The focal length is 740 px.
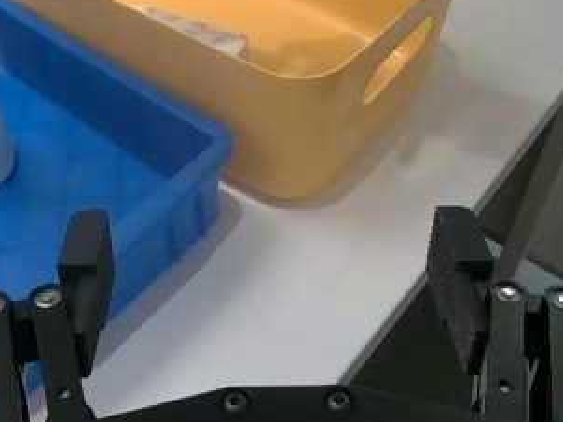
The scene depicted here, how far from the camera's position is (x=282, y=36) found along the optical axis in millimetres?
526

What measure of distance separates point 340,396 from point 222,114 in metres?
0.287

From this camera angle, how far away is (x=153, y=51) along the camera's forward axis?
15.25 inches

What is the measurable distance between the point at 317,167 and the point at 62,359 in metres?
0.282

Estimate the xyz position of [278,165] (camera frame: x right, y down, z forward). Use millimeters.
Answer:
(-2, -26, 408)

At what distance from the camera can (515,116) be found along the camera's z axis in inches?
20.12

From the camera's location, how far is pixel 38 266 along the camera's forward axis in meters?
0.413

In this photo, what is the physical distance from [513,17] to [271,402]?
21.02 inches

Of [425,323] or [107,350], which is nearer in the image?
[107,350]

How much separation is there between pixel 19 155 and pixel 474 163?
0.295 metres

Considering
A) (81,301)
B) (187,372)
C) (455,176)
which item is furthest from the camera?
(455,176)

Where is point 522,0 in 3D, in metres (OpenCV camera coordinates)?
(0.199, -0.173, 0.602)

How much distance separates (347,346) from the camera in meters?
0.395

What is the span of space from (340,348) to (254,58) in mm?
219

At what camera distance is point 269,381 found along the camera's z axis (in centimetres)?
38.1

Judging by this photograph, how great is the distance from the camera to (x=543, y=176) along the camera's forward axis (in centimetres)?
102.6

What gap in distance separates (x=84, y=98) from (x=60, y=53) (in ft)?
0.108

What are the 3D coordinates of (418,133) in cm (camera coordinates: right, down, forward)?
(9.2, -5.3, 49.6)

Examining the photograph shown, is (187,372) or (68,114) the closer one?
(187,372)

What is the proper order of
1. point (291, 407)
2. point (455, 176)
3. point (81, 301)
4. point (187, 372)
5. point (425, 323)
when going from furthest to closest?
point (425, 323)
point (455, 176)
point (187, 372)
point (81, 301)
point (291, 407)

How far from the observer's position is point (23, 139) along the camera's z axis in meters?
0.476

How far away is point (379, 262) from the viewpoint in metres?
0.430
